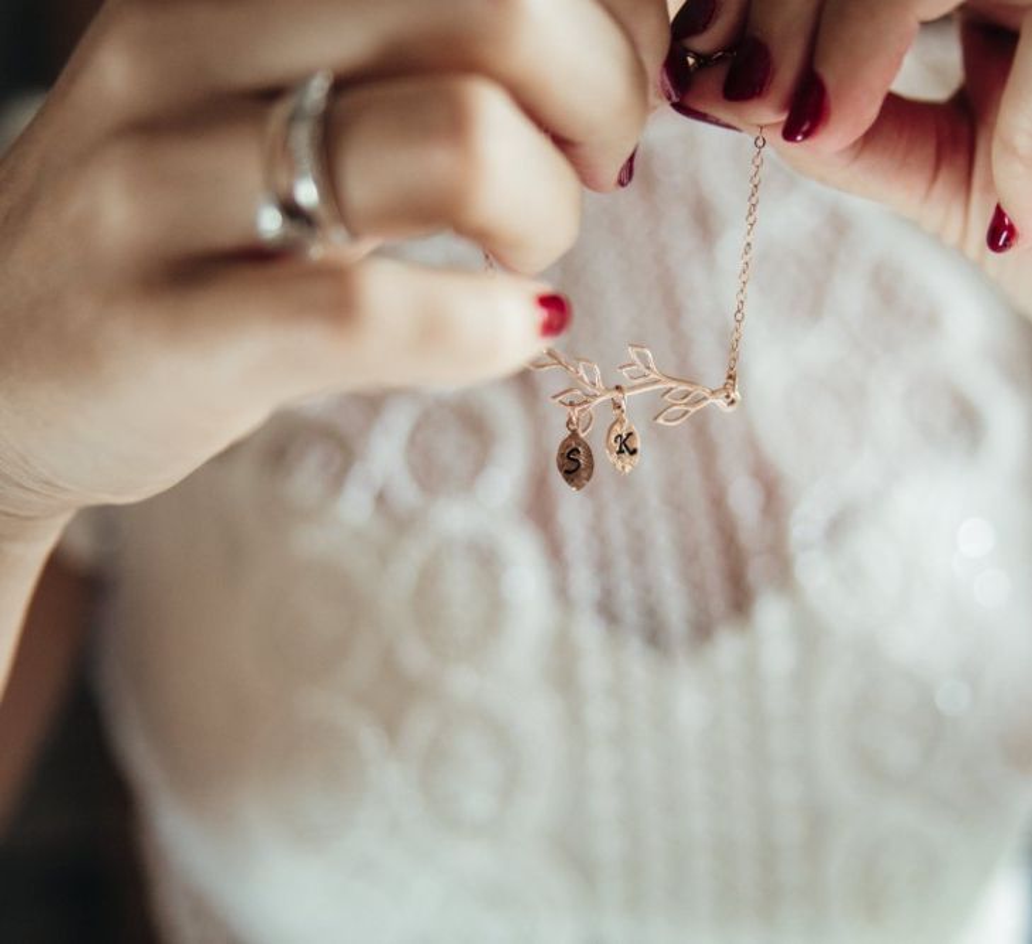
The leaf charm at column 575, row 462 sits 22.7 cm from the camera.
The silver ring at column 303, row 179 sits 18.4 cm from the camera.
Point column 303, row 344 sits 18.2 cm from the camera.
Point column 326, row 302 sits 18.1 cm from the camera.
